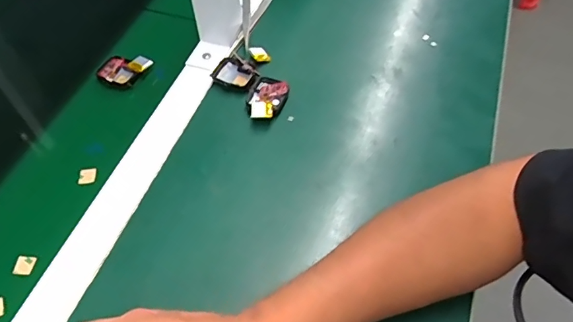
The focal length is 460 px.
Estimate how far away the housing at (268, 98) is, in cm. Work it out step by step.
Edge pixels: (247, 98), (287, 98)
True span ≈ 4.2 cm
Span in the image = 287 - 247 = 40 px
Distance from the camera = focal length * true span / span in the image = 460 * 4.2 / 40 = 48.3 cm
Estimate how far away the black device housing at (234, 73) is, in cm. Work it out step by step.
Edge pixels: (219, 62), (250, 85)
True span ≈ 4.3 cm
Span in the image = sqrt((250 - 219)^2 + (85 - 62)^2) = 39 px
Distance from the camera = focal length * true span / span in the image = 460 * 4.3 / 39 = 50.7 cm
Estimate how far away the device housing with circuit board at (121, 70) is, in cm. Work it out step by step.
Edge pixels: (98, 69), (148, 69)
True span ≈ 5.6 cm
Span in the image = 148 - 98 = 50 px
Distance from the camera = focal length * true span / span in the image = 460 * 5.6 / 50 = 51.5 cm
